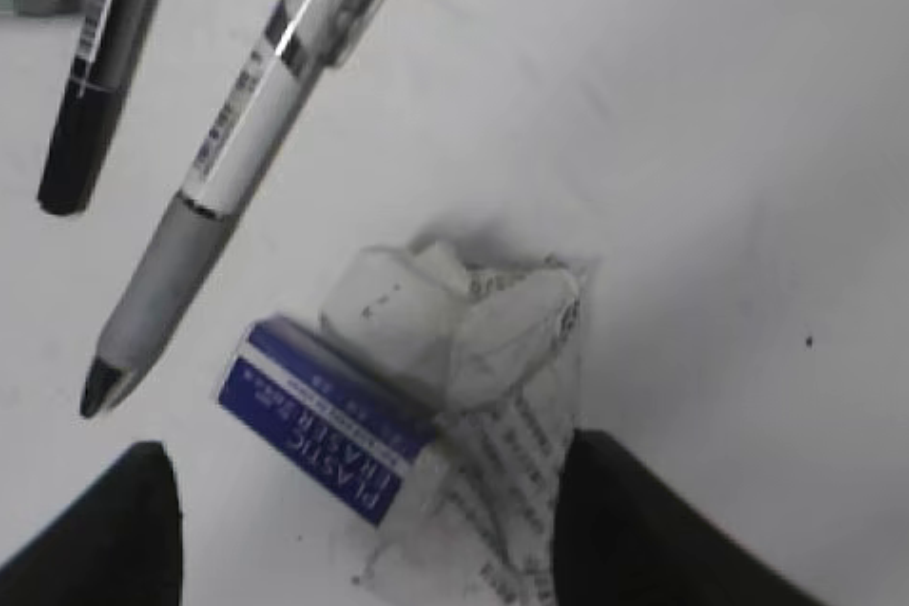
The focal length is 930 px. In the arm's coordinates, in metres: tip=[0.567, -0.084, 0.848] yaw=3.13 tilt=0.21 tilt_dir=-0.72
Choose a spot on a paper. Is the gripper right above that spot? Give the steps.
Paper: at (499, 390)
Where the gripper would land: (418, 346)
Gap right in the picture ≈ 0.017 m
Gap up in the picture ≈ -0.002 m
Picture right, in the arm's axes = (cos(yaw), sin(yaw)) = (cos(3.13), sin(3.13)) = (-1.000, 0.012)
Picture up, in the arm's axes = (-sin(yaw), cos(yaw)) = (-0.012, -1.000)
Move = gap right × picture right + gap up × picture up = 0.017 × (-1.000, 0.012) + (-0.002) × (-0.012, -1.000) = (-0.017, 0.002) m
Target = tip + move = (0.567, -0.084) + (-0.017, 0.002) = (0.550, -0.082) m
Distance to move = √((-0.017)² + 0.002²) = 0.017 m
Lined up (within 0.02 m)? 0.017 < 0.02, so yes
